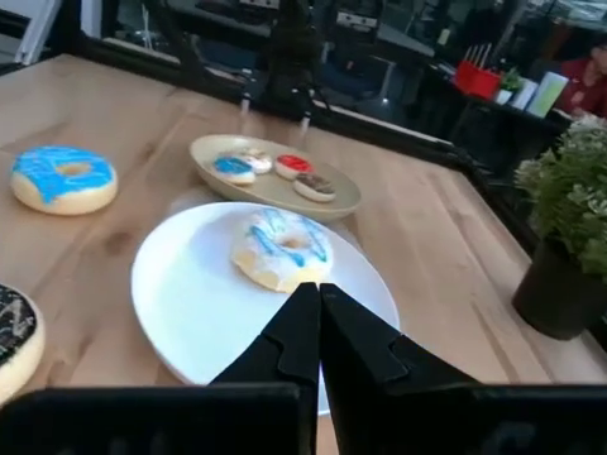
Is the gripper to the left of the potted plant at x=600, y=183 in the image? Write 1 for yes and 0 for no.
1
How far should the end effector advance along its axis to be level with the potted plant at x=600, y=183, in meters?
0.223 meters
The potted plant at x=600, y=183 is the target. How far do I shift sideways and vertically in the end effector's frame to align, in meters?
right by 0.242 meters, down by 0.025 meters
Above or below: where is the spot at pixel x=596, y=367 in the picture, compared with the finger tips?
below
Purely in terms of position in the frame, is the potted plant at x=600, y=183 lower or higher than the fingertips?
higher
